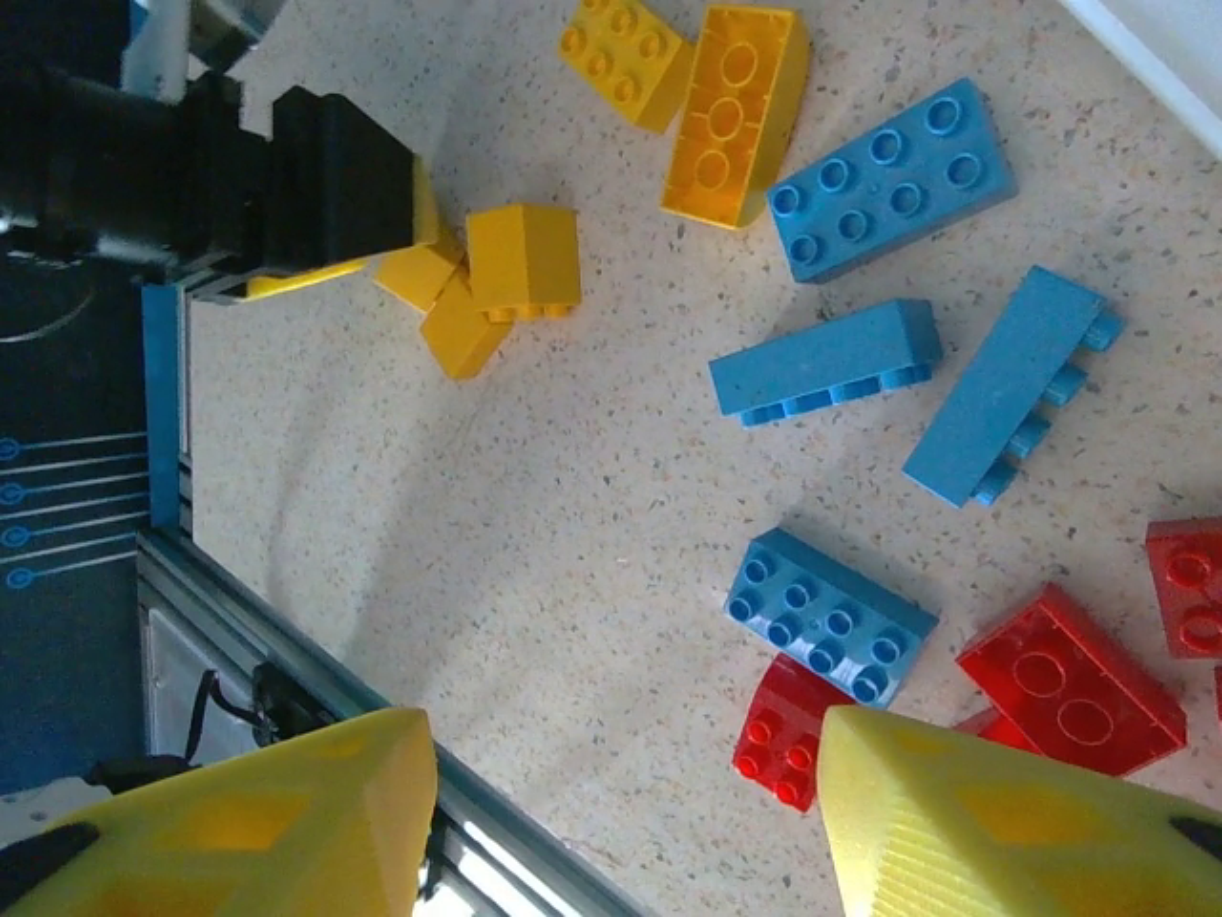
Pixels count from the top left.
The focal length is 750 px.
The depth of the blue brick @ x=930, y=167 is 0.205 m.
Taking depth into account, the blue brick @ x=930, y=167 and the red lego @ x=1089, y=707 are 0.154 m apart.
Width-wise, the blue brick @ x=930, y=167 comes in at 0.032 m.
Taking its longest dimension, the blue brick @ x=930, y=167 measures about 0.064 m.
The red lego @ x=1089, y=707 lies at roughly 0.200 m from the camera.
